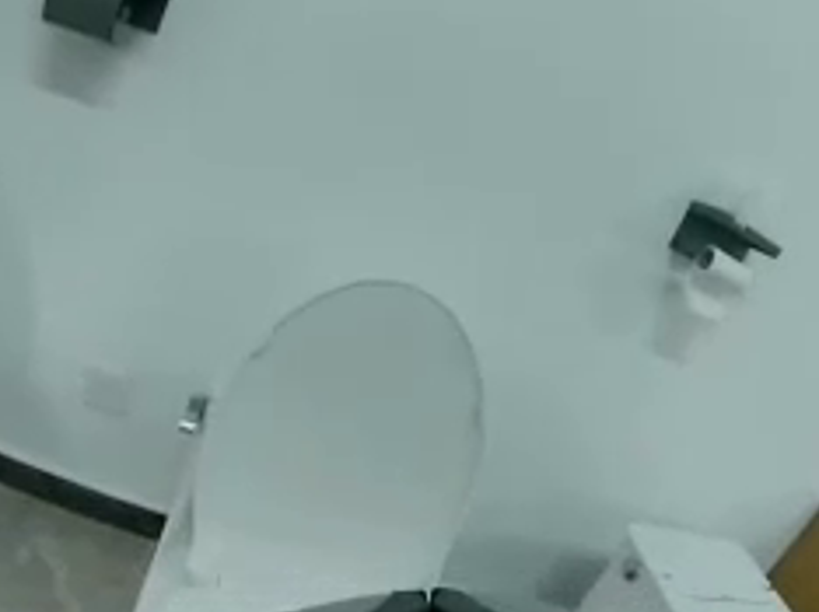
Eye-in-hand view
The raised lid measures 342 millimeters across.
